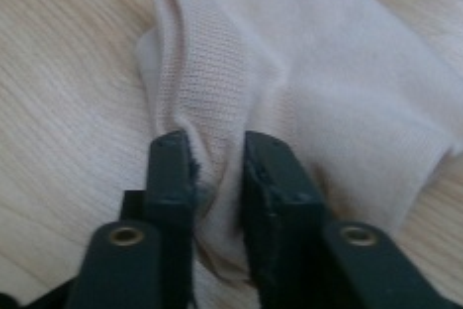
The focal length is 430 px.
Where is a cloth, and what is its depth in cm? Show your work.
Location: (276, 54)
Edge pixels: (154, 132), (426, 46)
Apparent size = sqrt((426 - 154)**2 + (132 - 46)**2) = 285 px
True size ~ 7.1 cm
Distance = focal length * true size / apparent size = 430 * 7.1 / 285 = 10.7 cm
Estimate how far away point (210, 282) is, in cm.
9.7
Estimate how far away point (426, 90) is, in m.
0.099
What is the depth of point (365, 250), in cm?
6.5
